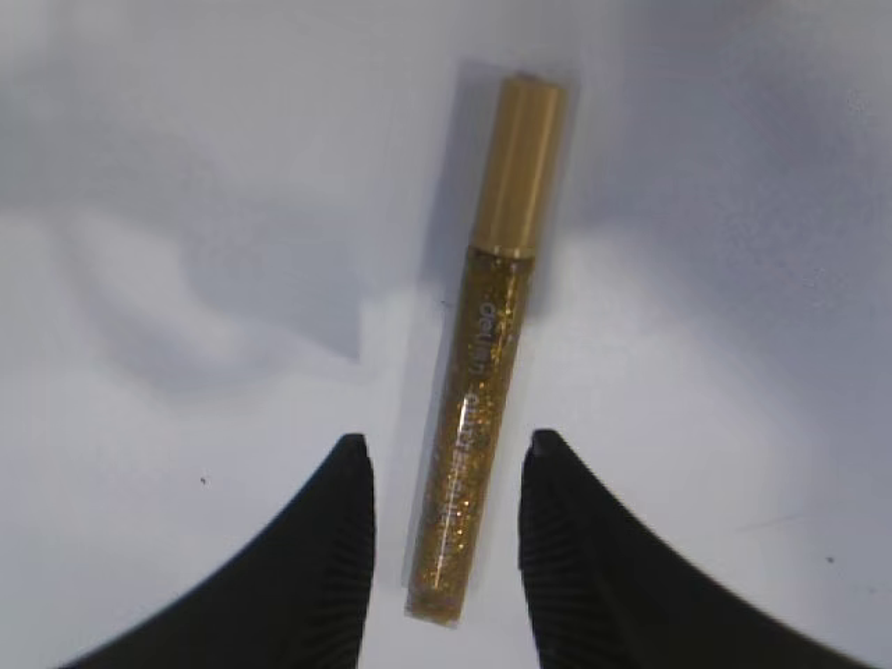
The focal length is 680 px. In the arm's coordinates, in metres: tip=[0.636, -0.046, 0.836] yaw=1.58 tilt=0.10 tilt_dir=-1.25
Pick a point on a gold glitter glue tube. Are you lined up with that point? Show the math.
Gold glitter glue tube: pixel (499, 261)
Going straight down, the gripper lands at: (453, 366)
Gap right in the image ≈ 0.009 m
Gap up in the image ≈ 0.025 m
Image right, in the arm's axes = (cos(yaw), sin(yaw)) = (cos(1.58), sin(1.58)) = (-0.009, 1.000)
Image up, in the arm's axes = (-sin(yaw), cos(yaw)) = (-1.000, -0.009)
Move = gap right · image right + gap up · image up = 0.009 · (-0.009, 1.000) + 0.025 · (-1.000, -0.009) = (-0.025, 0.009) m
Goal = tip + move = (0.636, -0.046) + (-0.025, 0.009) = (0.611, -0.037) m
Length of the move = √((-0.025)² + 0.009²) = 0.027 m
Lined up (within 0.02 m)? 0.027 ≥ 0.02, so no
